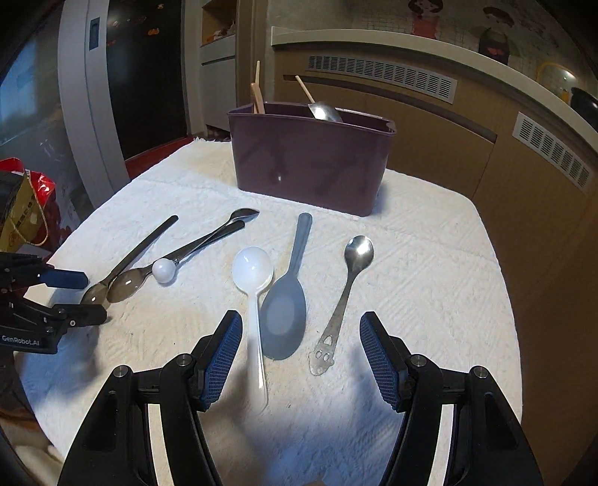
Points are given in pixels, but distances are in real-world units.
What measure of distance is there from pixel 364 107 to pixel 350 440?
85.1 cm

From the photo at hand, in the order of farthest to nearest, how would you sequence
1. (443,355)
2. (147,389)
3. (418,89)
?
1. (418,89)
2. (443,355)
3. (147,389)

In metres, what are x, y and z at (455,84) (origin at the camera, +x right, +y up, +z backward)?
(0.430, 0.468, -0.393)

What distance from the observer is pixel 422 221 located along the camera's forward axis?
10.43 inches

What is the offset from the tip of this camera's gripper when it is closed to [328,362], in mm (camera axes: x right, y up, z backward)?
(18, -39, -17)

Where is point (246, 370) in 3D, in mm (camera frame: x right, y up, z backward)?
(-36, -79, -139)

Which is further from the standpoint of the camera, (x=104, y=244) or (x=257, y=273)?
(x=104, y=244)

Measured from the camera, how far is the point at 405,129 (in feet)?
1.958

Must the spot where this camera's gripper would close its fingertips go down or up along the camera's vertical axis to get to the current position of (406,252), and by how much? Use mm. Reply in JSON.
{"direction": "up", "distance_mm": 37}

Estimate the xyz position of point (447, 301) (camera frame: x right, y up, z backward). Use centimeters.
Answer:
(13.9, -4.5, -18.2)

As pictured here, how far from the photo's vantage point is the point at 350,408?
0.403 feet

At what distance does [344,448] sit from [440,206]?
0.327 metres

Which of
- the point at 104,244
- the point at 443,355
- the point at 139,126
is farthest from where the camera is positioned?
the point at 139,126

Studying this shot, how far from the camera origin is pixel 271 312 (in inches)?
6.14

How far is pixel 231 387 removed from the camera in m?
0.129

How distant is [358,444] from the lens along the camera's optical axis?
10.4cm

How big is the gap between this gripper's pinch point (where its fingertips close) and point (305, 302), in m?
0.051

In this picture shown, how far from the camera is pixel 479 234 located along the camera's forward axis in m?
0.259

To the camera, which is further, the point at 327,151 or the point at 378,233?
the point at 378,233

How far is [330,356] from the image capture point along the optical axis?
0.150 m

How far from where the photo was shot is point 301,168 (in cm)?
24.2

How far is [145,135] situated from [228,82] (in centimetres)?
103.1

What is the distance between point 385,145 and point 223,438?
272mm

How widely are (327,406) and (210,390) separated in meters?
0.089

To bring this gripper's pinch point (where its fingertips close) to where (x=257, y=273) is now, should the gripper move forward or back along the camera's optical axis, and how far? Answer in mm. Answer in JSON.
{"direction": "forward", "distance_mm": 58}

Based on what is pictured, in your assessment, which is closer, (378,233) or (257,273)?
(257,273)

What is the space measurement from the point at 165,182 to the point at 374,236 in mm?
316
